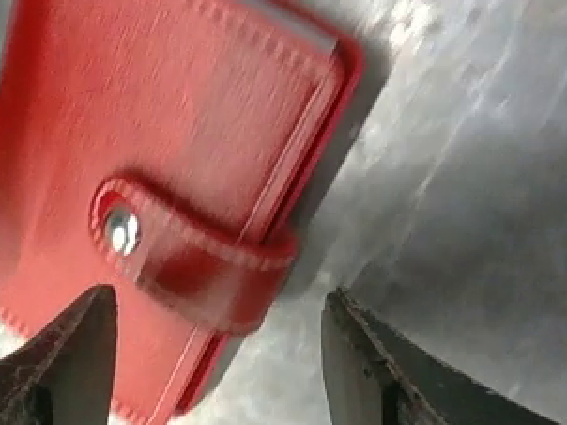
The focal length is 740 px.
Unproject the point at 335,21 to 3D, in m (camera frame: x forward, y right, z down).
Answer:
(0.138, 0.009, -0.035)

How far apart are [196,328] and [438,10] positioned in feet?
0.262

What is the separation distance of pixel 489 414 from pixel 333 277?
69 millimetres

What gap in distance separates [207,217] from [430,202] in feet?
0.140

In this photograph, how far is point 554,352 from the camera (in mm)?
135

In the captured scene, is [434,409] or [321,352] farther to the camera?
[321,352]

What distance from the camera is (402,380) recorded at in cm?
9.6

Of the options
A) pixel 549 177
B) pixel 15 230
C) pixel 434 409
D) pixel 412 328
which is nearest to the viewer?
pixel 434 409

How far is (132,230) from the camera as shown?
0.494 feet

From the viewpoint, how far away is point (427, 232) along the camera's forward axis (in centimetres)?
14.0

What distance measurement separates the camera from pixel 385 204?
14.3 cm

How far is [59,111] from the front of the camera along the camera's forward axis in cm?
15.6

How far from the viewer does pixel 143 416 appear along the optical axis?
17.4 centimetres

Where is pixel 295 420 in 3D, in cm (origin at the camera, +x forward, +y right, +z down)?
(16.8, 0.3, 4.7)

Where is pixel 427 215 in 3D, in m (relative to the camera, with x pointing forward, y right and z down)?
(0.140, 0.027, 0.001)

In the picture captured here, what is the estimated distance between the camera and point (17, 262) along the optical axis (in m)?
0.176

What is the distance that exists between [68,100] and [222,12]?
43 millimetres

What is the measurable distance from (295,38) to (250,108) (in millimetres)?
15

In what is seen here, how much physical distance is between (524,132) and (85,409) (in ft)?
0.279

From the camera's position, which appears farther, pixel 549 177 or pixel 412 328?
pixel 412 328

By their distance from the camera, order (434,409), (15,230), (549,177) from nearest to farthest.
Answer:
(434,409), (549,177), (15,230)

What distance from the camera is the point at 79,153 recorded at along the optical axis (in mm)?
156

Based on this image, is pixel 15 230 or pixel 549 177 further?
pixel 15 230
